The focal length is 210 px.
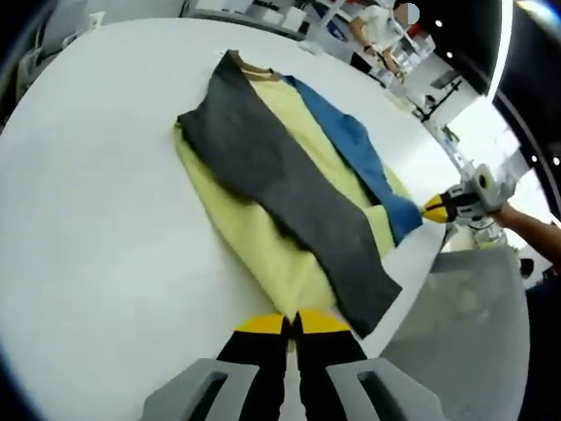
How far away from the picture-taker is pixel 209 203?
16.5 centimetres

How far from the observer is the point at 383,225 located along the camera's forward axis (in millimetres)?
244

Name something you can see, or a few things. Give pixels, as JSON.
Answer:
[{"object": "round white desk", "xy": [86, 247]}]

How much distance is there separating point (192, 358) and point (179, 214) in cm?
10.7

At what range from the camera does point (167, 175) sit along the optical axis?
0.162 meters

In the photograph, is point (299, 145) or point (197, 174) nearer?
point (197, 174)

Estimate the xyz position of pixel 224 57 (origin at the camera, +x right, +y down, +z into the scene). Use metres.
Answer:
(-0.098, -0.255, 0.266)

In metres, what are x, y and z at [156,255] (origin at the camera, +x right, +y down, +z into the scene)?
(-0.090, 0.031, 0.126)

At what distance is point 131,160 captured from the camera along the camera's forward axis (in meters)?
0.151

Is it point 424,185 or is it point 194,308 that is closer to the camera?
point 194,308

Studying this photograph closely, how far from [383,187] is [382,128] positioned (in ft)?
1.115

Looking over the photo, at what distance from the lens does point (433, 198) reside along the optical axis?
29.9cm

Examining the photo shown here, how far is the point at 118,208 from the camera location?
12.7 cm

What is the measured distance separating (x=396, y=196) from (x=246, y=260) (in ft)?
0.854

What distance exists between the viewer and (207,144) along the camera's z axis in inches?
7.09

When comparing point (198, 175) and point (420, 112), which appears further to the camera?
point (420, 112)

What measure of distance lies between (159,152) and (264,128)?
120 mm

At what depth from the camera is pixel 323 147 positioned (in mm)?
287
